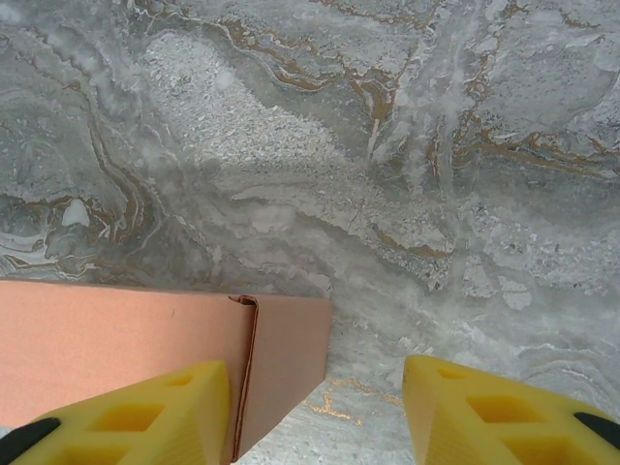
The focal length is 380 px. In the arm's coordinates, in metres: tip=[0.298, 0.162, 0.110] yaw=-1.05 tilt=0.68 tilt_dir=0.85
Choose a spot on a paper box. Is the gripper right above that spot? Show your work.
Paper box: at (78, 341)
Spot straight below the gripper: (365, 342)
Offset right in the picture ~ -0.072 m
Offset up in the picture ~ 0.008 m
Picture right, in the arm's axes = (cos(yaw), sin(yaw)) = (cos(-1.05), sin(-1.05)) = (0.498, -0.867)
Picture up, in the arm's axes = (-sin(yaw), cos(yaw)) = (0.867, 0.498)
Move = offset right * picture right + offset up * picture up = -0.072 * (0.498, -0.867) + 0.008 * (0.867, 0.498) = (-0.029, 0.066) m
Target = tip + move = (0.298, 0.162) + (-0.029, 0.066) = (0.269, 0.228) m
Length of the move = sqrt((-0.029)**2 + 0.066**2) = 0.072 m
Lined up (within 0.02 m)? 0.072 >= 0.02, so no
